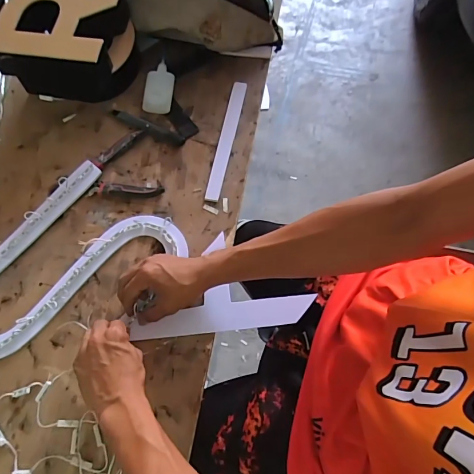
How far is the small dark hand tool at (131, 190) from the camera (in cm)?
58.8
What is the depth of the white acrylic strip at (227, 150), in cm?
61.3
